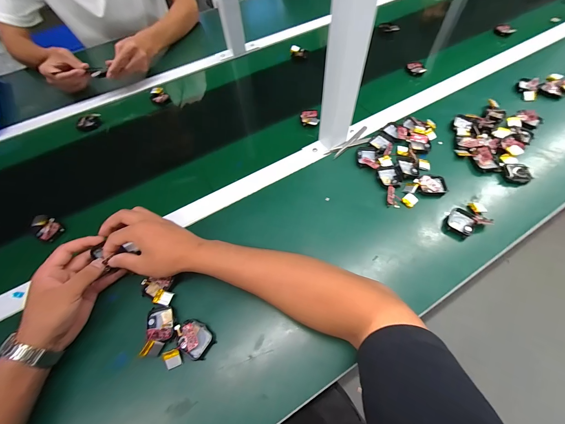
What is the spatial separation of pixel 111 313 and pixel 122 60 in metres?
0.555

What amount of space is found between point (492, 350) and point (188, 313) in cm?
116.0

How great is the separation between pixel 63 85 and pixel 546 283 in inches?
73.95

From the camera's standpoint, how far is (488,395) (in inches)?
34.75

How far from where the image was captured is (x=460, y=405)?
0.554ft

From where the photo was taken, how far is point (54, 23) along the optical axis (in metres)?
0.741

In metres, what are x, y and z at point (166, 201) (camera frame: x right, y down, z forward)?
(-0.196, -0.018, 0.417)

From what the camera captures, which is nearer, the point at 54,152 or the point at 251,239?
the point at 251,239

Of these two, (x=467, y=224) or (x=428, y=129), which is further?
(x=428, y=129)

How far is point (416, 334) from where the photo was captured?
0.228 m

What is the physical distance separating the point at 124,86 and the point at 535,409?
1.576 meters

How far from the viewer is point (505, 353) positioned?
2.990ft

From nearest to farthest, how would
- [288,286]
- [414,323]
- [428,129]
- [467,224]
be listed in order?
[414,323]
[288,286]
[467,224]
[428,129]

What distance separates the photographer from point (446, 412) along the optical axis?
16.9cm

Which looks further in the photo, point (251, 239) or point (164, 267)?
point (251, 239)

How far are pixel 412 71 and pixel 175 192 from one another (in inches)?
23.53

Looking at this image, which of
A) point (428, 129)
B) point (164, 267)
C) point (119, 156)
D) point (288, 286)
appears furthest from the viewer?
point (119, 156)

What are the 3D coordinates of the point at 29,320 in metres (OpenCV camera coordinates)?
(-0.294, 0.126, 0.288)

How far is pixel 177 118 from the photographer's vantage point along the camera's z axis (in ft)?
3.378

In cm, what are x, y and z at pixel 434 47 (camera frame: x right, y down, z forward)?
(66.9, -72.4, 108.9)

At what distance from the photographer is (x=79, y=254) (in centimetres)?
34.1

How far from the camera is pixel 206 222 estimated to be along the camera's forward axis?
418 millimetres

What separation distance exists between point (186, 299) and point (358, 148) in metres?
0.395
